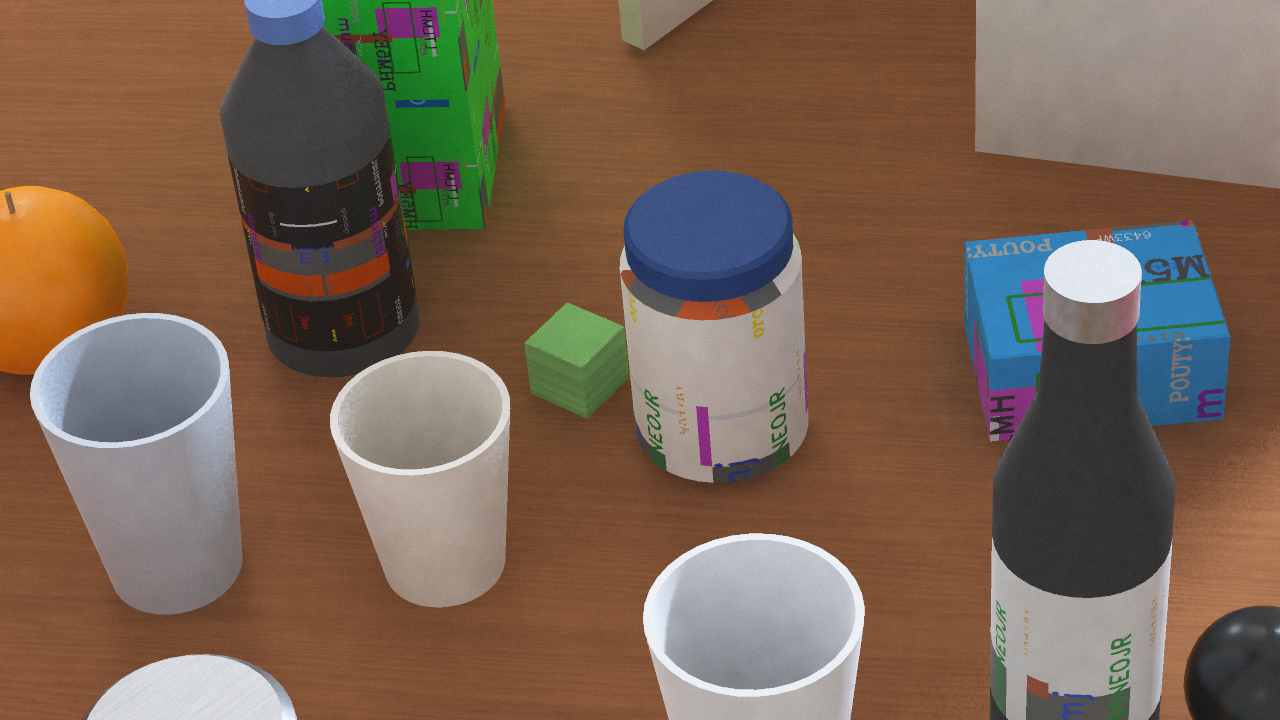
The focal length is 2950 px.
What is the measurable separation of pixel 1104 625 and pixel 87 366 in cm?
40.7

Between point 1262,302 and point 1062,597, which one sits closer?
point 1062,597

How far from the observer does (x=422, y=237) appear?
1.317 meters

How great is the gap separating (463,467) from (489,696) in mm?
90

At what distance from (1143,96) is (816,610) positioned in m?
0.361

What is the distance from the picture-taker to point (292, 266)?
3.976ft

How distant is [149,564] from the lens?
3.712ft

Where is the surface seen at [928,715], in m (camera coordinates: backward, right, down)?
(-1.090, 0.106, 0.131)

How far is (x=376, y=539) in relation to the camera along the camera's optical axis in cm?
113.2

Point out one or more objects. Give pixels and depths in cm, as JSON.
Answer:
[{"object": "cup", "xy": [438, 507], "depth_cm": 110.1}]

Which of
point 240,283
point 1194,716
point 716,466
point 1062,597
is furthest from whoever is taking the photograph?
point 240,283

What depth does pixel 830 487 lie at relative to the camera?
1.182 metres

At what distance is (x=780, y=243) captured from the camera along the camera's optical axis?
1122mm

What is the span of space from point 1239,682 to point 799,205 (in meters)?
0.366

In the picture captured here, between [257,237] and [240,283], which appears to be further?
[240,283]

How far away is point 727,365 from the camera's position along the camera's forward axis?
44.78 inches

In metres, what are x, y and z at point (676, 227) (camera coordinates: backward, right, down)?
(-1.132, 0.014, -0.051)

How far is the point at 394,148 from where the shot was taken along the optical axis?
1289 mm
